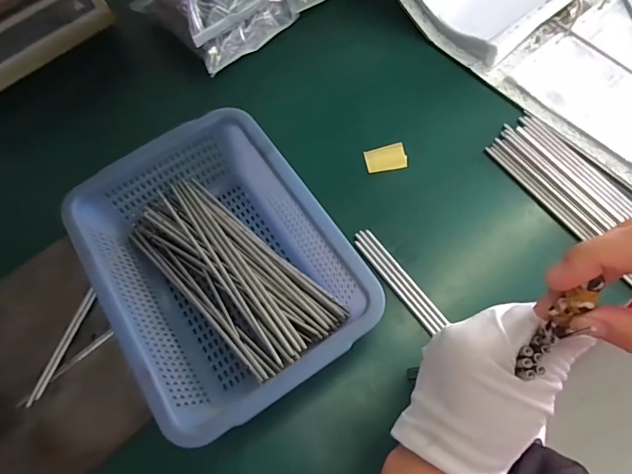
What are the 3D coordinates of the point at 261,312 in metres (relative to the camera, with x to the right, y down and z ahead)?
(-0.058, 0.081, 0.466)

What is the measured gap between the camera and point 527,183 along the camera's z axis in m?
0.536

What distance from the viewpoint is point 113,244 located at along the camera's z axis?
49.5 cm

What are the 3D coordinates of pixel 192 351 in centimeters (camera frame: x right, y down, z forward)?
(-13.7, 12.7, 48.8)

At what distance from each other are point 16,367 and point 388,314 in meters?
0.420

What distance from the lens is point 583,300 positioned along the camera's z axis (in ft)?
0.670

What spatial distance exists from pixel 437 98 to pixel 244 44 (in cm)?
28.4

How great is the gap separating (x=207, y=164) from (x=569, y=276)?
43.5cm

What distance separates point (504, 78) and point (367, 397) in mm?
454

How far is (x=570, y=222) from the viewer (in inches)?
20.17

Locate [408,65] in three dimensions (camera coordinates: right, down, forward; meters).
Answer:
(0.128, -0.237, 0.605)

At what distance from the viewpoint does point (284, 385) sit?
0.397m

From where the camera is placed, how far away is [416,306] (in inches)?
19.48

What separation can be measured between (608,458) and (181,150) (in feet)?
5.371

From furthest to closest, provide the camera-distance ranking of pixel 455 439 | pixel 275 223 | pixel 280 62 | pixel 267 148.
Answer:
pixel 280 62 > pixel 275 223 > pixel 267 148 > pixel 455 439

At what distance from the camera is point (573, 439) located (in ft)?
4.776

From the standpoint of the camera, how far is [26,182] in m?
0.893

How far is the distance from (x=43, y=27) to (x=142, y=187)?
1.145 feet

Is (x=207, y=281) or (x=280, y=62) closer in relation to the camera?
(x=207, y=281)

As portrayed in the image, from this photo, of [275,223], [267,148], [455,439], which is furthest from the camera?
[275,223]

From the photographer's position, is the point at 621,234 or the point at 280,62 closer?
the point at 621,234

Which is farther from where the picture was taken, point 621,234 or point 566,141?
point 566,141

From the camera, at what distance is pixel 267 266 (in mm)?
487
